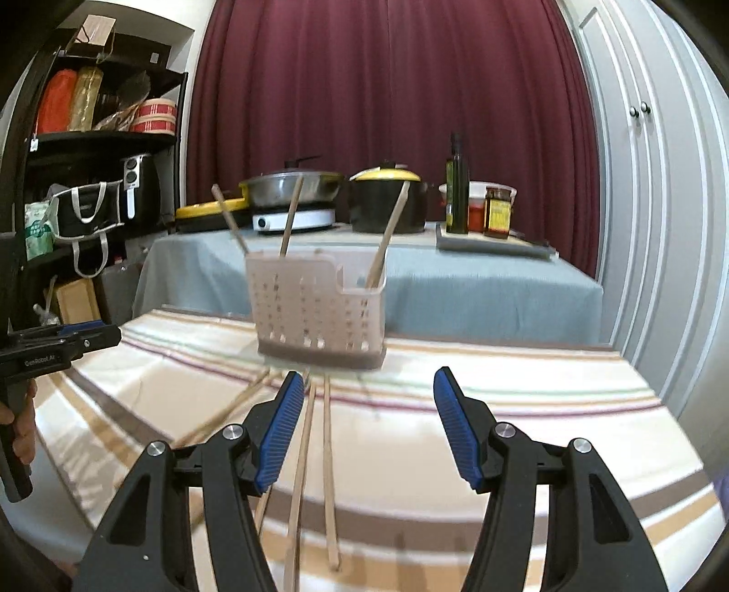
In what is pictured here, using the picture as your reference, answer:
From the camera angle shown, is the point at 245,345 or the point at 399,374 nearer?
the point at 399,374

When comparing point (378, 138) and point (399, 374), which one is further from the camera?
point (378, 138)

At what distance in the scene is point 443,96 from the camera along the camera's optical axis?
0.805 m

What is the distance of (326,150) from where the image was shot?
1013 mm

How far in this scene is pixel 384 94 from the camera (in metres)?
0.874

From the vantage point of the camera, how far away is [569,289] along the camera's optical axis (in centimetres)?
46.1

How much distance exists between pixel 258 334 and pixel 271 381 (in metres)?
0.087

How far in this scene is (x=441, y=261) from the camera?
1.851 ft

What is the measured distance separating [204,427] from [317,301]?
0.199m

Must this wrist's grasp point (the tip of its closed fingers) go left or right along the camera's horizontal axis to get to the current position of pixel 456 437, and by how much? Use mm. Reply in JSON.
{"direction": "right", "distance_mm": 29}

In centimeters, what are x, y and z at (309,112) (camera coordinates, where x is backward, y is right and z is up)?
(-96.0, -24.9, 82.9)

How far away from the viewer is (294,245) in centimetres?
66.5

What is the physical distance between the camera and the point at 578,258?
744 mm

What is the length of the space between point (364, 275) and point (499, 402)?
234 mm

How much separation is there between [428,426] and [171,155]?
1.386 m

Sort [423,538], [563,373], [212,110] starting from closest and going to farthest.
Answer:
[423,538]
[563,373]
[212,110]

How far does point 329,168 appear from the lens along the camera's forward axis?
1.039 m

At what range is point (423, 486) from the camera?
0.187 metres

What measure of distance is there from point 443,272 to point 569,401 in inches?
13.48

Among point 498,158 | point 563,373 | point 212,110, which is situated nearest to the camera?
point 563,373

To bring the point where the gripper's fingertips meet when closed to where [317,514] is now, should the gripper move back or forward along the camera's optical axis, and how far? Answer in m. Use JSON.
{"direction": "forward", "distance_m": 0.033}

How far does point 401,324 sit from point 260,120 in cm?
109.0

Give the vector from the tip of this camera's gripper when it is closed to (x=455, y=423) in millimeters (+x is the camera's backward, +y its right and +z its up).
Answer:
(42, 29, -4)

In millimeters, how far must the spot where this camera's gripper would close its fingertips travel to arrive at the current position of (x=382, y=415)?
164

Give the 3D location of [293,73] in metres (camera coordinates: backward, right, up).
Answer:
(-0.888, -0.333, 1.047)

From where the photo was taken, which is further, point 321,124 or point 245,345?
point 321,124

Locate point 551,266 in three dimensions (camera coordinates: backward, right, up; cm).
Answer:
(-52.1, 41.0, 9.2)
